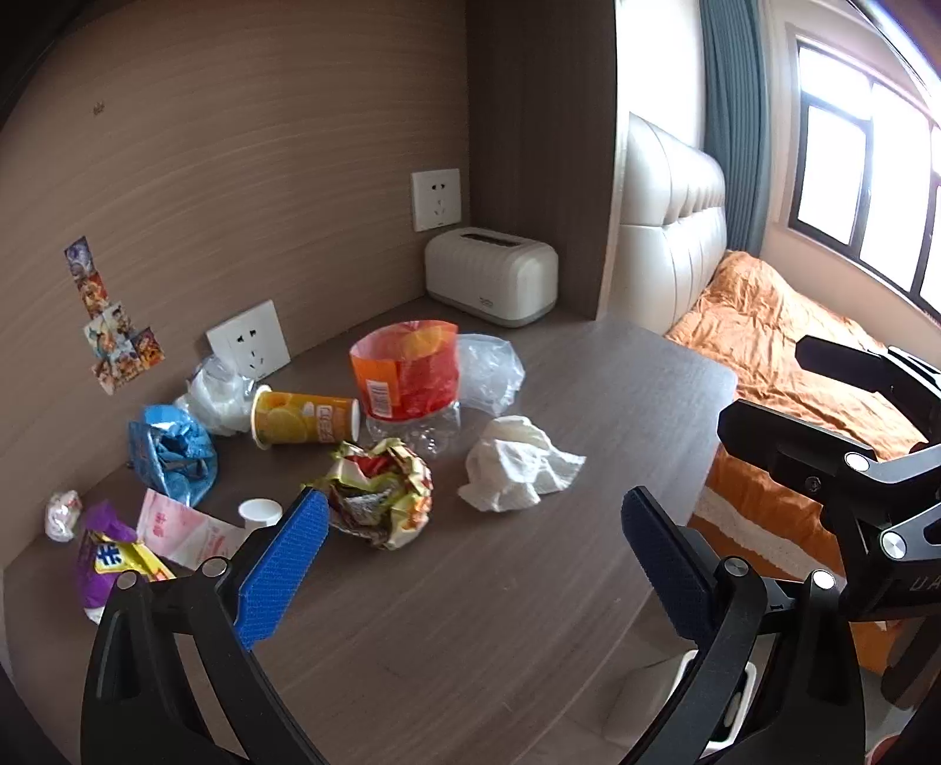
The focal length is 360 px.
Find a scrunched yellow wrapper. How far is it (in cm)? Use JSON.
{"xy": [383, 495], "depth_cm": 20.3}
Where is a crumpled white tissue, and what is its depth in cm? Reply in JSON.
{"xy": [518, 465], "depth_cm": 22.9}
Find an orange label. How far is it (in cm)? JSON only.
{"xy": [409, 371], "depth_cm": 23.3}
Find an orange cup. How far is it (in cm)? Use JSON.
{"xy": [306, 419], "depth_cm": 27.4}
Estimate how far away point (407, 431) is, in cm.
27.2
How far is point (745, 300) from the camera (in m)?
1.135
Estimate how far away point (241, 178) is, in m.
0.263
